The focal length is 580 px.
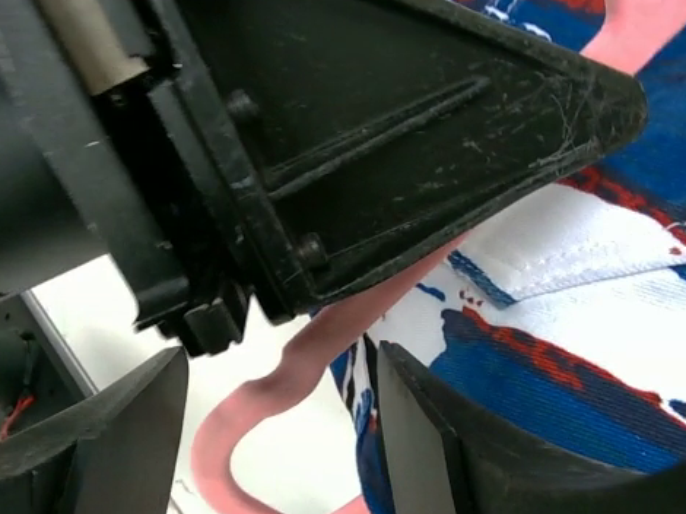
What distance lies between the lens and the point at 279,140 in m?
0.110

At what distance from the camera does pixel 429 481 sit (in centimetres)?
9.2

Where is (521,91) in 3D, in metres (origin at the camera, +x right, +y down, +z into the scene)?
(0.035, -0.032, 0.117)

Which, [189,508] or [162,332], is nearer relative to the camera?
[162,332]

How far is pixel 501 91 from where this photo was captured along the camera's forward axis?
11.6cm

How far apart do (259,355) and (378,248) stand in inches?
8.67

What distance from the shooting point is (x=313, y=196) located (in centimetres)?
11.4

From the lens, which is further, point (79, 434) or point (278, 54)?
point (278, 54)

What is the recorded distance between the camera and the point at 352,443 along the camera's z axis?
0.277 meters

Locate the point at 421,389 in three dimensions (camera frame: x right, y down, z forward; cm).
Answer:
(1.5, 2.5, 11.0)

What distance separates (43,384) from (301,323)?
23.1 cm

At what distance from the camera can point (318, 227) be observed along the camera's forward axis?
0.115 meters

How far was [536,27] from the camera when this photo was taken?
0.224 metres

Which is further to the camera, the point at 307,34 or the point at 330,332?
the point at 330,332

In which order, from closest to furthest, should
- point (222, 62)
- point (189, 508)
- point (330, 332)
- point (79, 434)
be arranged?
point (79, 434) → point (222, 62) → point (330, 332) → point (189, 508)

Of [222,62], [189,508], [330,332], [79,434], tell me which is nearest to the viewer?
[79,434]

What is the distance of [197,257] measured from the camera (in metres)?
0.106

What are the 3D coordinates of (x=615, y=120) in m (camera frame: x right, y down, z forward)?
(0.055, -0.028, 0.122)

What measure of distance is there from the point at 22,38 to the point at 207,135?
31 millimetres

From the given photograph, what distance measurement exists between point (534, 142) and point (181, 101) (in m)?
0.070

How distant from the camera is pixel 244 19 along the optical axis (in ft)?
0.341

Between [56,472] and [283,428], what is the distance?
23.7 cm
